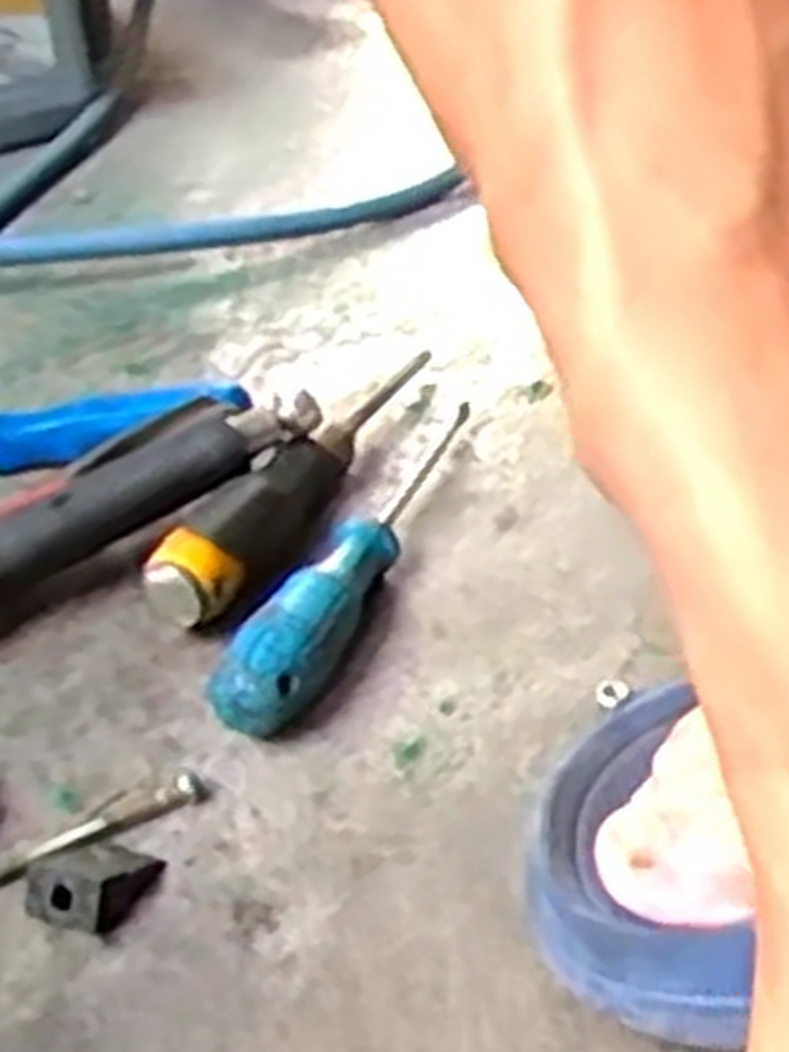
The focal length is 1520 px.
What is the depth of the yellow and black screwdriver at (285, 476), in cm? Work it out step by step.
Edges: (141, 582), (430, 357)
Real span across the line of sight ≈ 13.2 cm
Apparent span = √((430 − 141)² + (582 − 357)²) = 366 px
Distance = focal length × real span ÷ apparent span = 1520 × 13.2 ÷ 366 = 54.8 cm
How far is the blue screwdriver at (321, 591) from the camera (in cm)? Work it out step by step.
Edges: (466, 420), (206, 688)
Real span across the line of sight ≈ 12.5 cm
Apparent span = √((466 − 206)² + (688 − 420)²) = 373 px
Distance = focal length × real span ÷ apparent span = 1520 × 12.5 ÷ 373 = 50.9 cm
